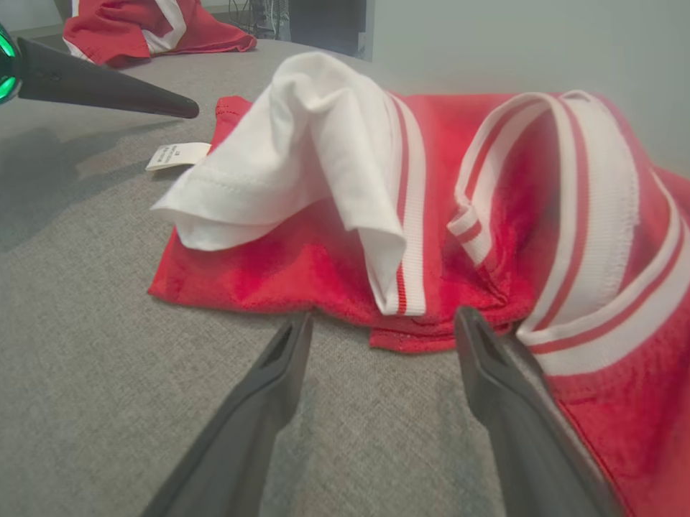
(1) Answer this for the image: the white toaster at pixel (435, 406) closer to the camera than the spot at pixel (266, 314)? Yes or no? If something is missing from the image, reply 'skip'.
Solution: skip
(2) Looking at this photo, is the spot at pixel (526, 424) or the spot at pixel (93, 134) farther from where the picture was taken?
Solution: The spot at pixel (93, 134).
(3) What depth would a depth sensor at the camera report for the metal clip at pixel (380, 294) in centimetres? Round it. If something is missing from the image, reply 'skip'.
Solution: skip
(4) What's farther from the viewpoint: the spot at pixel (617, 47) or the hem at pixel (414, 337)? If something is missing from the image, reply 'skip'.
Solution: The spot at pixel (617, 47).
